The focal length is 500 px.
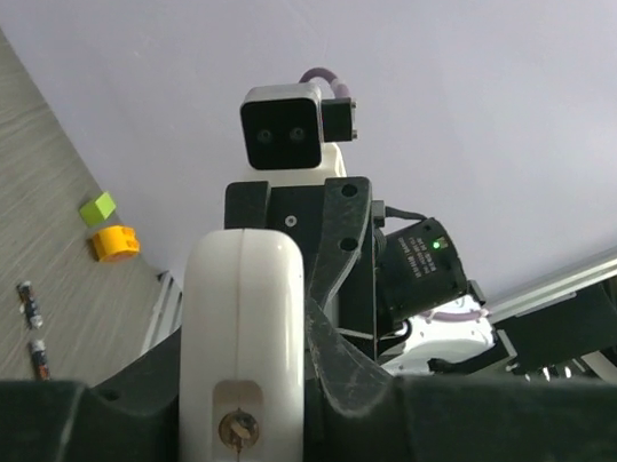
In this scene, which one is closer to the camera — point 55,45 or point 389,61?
point 55,45

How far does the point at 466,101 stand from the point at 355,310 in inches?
22.74

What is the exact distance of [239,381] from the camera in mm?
67

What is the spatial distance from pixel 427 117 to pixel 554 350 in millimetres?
537

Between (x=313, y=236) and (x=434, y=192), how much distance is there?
0.562 m

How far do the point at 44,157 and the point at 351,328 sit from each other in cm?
48.4

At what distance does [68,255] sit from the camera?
0.517 metres

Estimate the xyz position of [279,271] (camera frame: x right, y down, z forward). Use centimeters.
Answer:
(-0.4, 0.6, 7.1)

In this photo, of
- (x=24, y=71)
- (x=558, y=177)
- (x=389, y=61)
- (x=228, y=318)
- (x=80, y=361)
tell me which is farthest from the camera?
(x=558, y=177)

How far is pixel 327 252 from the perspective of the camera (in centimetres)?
21.7

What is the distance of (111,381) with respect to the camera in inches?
3.09

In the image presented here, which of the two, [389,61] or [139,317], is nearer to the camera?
[139,317]

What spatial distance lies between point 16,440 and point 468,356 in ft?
1.803

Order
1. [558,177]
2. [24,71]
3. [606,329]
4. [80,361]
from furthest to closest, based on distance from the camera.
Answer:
[606,329], [558,177], [24,71], [80,361]

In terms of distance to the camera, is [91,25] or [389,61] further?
[389,61]

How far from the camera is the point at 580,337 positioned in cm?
95.0

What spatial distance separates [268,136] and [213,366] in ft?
0.697

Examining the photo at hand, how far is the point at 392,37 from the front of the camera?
67.5 centimetres

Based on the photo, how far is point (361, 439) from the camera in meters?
0.049

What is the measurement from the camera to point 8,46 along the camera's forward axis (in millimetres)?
584

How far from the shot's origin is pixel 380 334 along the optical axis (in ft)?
1.154

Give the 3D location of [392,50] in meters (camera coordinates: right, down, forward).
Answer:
(0.110, -0.242, 0.682)

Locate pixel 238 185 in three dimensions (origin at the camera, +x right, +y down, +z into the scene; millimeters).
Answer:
(-36, -23, 252)
